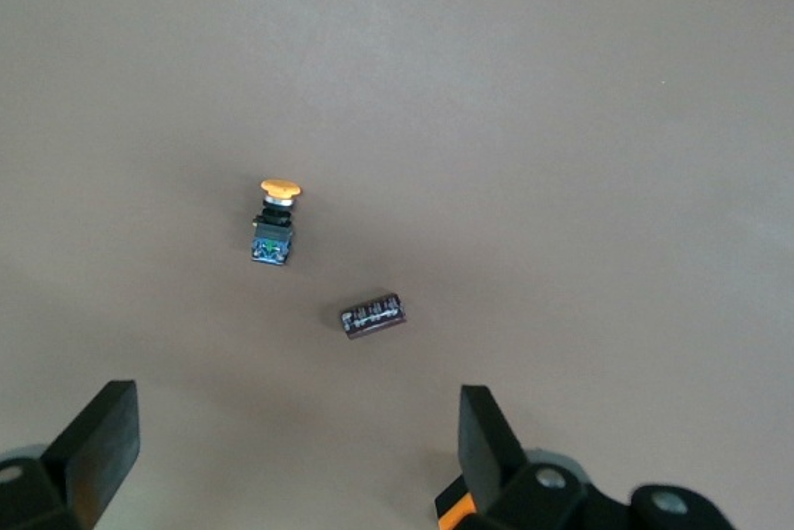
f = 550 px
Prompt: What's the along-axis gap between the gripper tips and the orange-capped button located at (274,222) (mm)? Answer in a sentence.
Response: The gripper's remaining advance to be level with the orange-capped button located at (274,222) is 378 mm.

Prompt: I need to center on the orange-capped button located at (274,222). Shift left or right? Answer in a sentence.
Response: Relative to the end effector, the orange-capped button located at (274,222) falls on the left.

